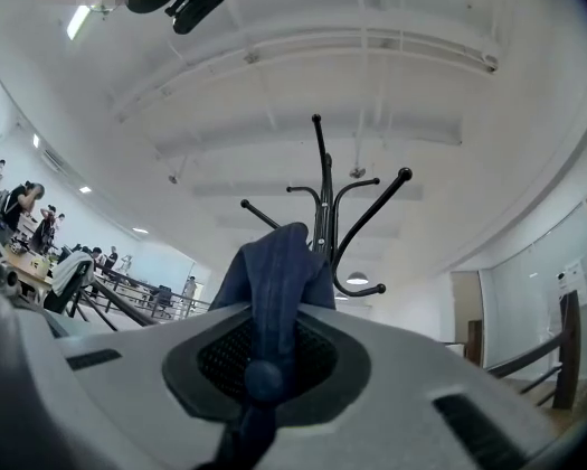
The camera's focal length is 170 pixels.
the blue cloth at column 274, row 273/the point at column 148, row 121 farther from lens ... the point at column 148, row 121
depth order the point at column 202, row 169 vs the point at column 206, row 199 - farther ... the point at column 206, row 199
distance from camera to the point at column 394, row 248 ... 4.57 m
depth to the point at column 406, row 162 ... 2.47 m
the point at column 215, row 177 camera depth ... 3.38 m
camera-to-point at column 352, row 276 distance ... 3.93 m
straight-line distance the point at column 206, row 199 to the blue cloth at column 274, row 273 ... 4.81 m
